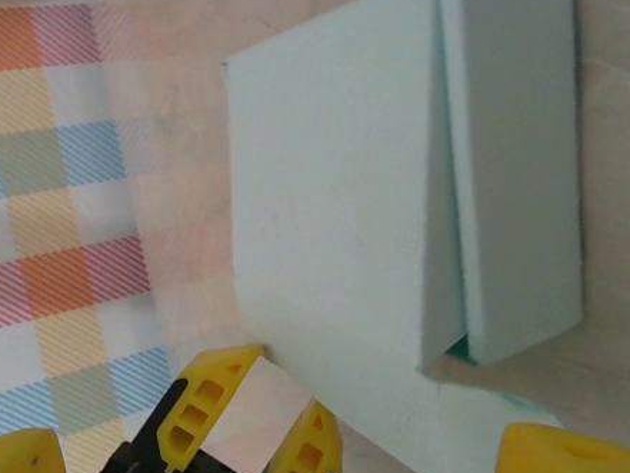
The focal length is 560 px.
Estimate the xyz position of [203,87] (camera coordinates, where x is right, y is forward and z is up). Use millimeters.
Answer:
(-85, 421, 112)

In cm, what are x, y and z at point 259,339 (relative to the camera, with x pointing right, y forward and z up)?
(-2.6, 25.9, -4.8)

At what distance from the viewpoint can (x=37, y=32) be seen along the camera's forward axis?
76.7cm

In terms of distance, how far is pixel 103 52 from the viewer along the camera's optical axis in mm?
733

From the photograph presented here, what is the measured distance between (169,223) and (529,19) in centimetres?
50.5

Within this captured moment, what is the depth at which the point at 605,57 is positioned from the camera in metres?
0.152

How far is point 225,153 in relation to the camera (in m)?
0.409

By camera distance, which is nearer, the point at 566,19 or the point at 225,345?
the point at 566,19

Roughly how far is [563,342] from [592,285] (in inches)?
0.91

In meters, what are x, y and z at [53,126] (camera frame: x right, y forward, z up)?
(-0.373, 0.774, 0.157)

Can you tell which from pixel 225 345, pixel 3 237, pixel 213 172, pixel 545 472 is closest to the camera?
pixel 545 472

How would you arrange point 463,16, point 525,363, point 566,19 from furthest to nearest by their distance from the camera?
point 525,363
point 566,19
point 463,16

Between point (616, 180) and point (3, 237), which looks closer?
point (616, 180)

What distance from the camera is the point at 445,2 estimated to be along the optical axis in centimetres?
13.5

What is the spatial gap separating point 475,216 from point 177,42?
376 millimetres

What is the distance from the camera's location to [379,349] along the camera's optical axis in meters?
0.169

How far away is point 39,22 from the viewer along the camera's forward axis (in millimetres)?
768

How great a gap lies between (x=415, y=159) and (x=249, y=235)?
0.391 feet

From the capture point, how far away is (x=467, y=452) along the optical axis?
0.482 ft

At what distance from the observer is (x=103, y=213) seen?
2.627 ft

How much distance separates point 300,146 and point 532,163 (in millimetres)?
79

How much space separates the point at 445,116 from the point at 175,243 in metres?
0.498

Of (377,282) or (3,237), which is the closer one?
(377,282)
